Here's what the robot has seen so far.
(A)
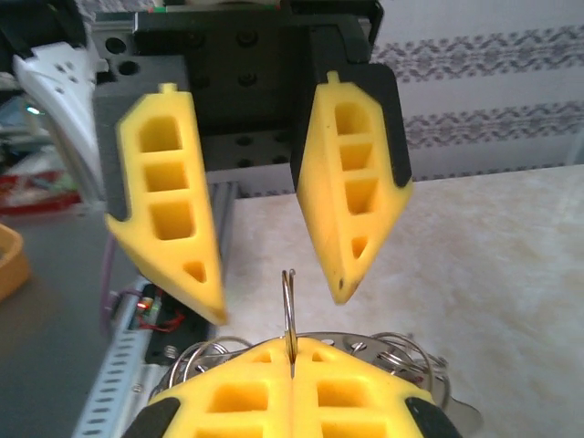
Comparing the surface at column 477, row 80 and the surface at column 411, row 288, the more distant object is the surface at column 477, row 80.
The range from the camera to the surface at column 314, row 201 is 13 centimeters.
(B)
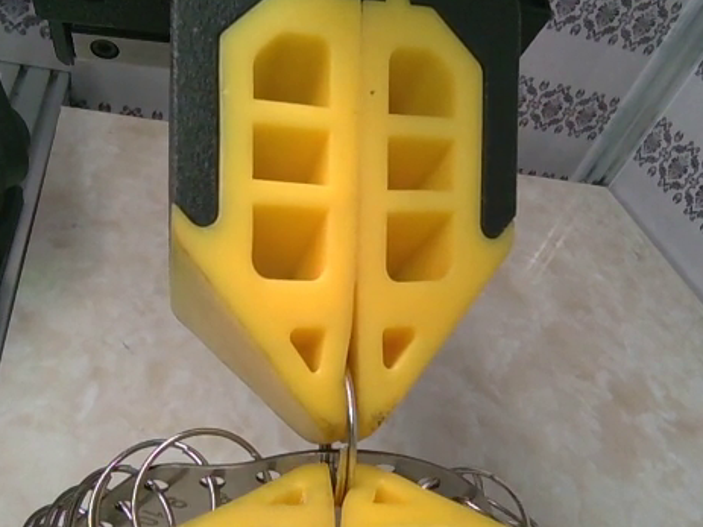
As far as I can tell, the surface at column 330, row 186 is 8 centimeters from the camera.
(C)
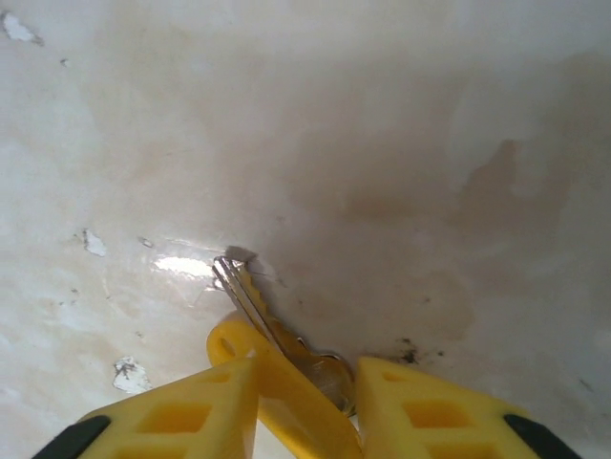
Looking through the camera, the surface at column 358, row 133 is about 8 centimeters away.
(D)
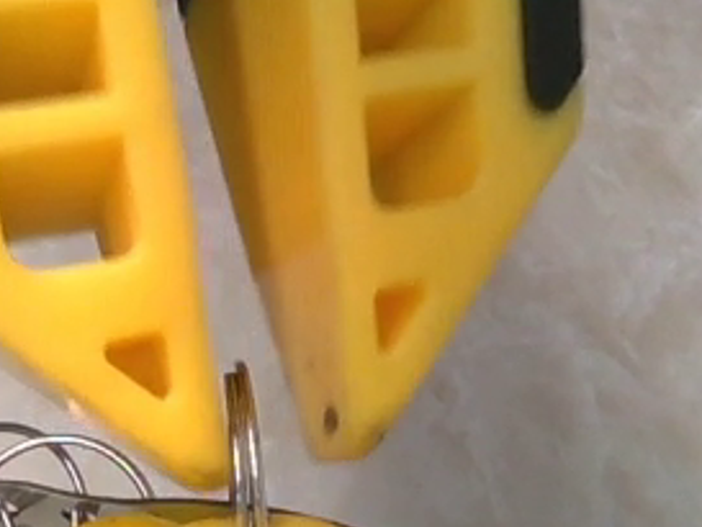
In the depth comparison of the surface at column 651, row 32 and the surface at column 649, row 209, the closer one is the surface at column 649, row 209.
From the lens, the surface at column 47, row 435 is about 36 centimeters away.
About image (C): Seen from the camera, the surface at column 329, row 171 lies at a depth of 8 centimeters.
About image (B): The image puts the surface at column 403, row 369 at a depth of 9 centimeters.
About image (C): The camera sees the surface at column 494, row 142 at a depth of 7 centimeters.
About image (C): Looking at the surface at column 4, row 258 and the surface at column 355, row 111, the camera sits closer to the surface at column 355, row 111.
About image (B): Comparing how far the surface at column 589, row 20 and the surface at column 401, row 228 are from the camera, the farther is the surface at column 589, row 20.
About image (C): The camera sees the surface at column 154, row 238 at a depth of 10 centimeters.
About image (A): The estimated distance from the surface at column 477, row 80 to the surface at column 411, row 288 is 43 centimeters.
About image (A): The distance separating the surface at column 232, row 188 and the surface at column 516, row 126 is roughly 58 centimeters.
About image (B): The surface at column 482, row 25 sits 9 centimeters from the camera.
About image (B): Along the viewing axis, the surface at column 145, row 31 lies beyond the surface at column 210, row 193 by 4 centimeters.
